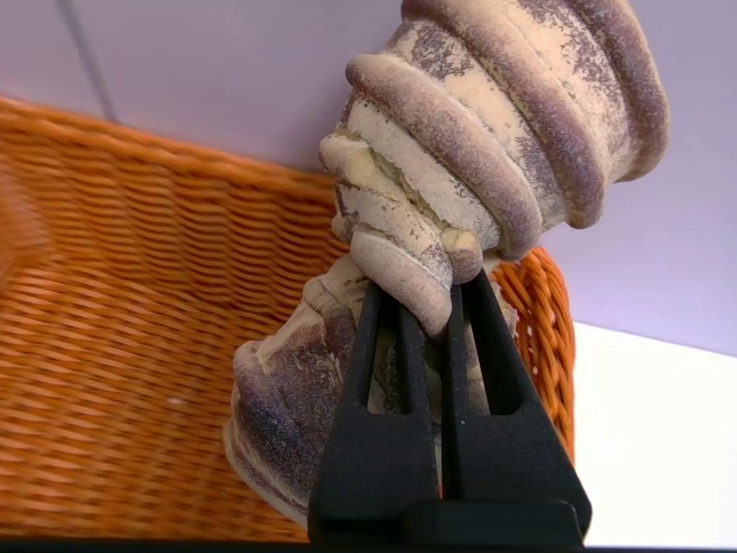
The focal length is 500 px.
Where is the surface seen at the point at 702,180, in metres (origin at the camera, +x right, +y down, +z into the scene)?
(0.131, -0.038, 0.192)

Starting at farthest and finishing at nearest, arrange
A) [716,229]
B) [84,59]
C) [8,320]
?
[8,320] > [716,229] > [84,59]

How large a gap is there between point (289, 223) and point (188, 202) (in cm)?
4.6

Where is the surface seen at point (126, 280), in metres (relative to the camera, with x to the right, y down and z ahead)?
(-0.128, 0.002, 0.266)

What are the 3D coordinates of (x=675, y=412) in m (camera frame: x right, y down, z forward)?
(0.185, 0.082, 0.295)

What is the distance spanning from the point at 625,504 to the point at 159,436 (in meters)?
0.24

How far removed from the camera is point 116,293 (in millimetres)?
261

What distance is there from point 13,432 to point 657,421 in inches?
13.33

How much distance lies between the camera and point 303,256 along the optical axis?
0.24 meters

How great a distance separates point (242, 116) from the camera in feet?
0.67

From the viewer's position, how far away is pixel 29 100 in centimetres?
21.5

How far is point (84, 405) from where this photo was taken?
0.23 metres

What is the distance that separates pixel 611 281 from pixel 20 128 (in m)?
0.29

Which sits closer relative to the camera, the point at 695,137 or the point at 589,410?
the point at 695,137

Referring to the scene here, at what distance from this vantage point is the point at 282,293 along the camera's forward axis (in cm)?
26.0

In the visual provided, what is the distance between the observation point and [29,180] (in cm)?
22.6

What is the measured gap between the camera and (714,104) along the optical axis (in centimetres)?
16.1

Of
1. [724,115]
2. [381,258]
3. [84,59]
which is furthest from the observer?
[84,59]

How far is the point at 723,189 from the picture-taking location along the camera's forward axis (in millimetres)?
194

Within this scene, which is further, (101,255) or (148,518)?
(101,255)

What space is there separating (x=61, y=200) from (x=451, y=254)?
8.35 inches

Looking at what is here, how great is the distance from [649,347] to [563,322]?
13.8 cm

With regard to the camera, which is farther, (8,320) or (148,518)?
(8,320)
